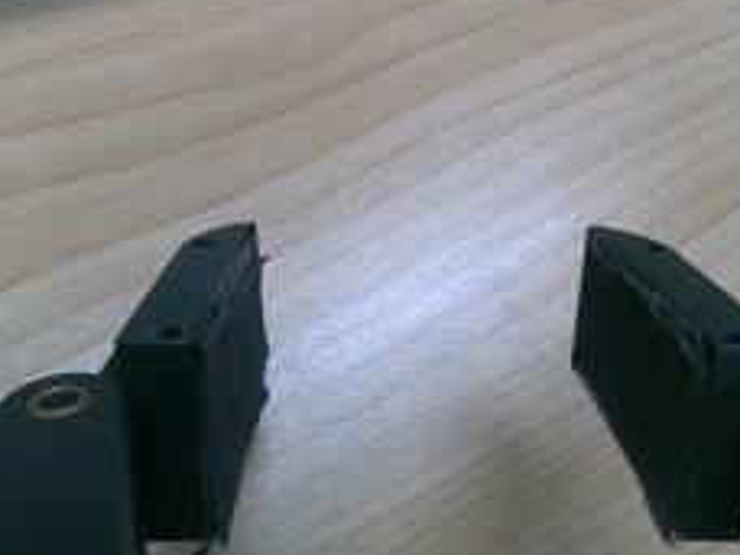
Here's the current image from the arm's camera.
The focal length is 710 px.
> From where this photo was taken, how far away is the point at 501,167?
approximately 14.4 cm
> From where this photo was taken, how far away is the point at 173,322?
approximately 7.5 cm
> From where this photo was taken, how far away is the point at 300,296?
approximately 12.2 cm
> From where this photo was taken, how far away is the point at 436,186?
approximately 13.8 cm
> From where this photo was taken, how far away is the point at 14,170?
approximately 12.3 cm
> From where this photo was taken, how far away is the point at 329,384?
approximately 11.5 cm
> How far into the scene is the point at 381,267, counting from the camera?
approximately 12.7 cm
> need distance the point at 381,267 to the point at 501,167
approximately 3.6 cm
